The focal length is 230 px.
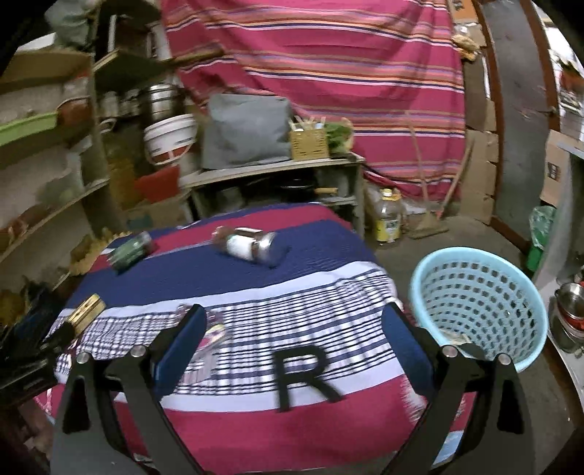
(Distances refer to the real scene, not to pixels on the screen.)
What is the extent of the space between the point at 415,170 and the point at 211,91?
136.2cm

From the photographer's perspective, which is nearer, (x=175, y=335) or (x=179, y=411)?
(x=175, y=335)

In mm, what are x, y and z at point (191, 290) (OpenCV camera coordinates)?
(-177, 87, 357)

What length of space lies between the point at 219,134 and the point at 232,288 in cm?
85.9

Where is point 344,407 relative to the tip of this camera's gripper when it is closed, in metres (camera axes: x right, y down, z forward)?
(0.048, 0.121, 0.036)

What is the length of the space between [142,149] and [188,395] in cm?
128.7

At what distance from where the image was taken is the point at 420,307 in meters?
0.235

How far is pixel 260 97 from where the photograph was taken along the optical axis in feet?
2.743

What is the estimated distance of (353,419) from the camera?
0.153 m

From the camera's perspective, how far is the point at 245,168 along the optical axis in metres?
0.951

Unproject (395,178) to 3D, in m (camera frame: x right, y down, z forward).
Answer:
(0.660, -0.400, 1.309)

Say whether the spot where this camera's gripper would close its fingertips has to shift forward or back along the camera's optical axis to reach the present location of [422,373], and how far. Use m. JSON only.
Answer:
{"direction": "back", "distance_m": 0.067}

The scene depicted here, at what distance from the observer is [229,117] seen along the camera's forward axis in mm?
865

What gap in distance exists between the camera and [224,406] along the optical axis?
0.582 ft

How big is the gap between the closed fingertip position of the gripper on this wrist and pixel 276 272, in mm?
244

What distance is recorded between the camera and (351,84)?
1.030 metres

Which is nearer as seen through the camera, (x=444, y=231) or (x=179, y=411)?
(x=179, y=411)

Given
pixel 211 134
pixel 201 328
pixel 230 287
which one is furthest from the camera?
pixel 211 134

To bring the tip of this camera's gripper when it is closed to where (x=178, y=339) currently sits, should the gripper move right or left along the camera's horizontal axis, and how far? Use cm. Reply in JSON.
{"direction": "left", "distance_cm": 4.7}

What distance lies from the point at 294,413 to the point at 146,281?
15.42 inches

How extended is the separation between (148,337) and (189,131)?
1057mm

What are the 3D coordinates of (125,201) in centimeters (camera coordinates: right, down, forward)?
(-81.8, -18.7, 86.6)

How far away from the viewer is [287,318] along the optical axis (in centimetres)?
28.0

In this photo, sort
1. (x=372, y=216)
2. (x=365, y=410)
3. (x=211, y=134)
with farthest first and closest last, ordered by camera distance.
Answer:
(x=372, y=216) → (x=211, y=134) → (x=365, y=410)

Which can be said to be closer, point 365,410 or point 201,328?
point 201,328

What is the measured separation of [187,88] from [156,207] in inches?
31.05

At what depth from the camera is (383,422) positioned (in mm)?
142
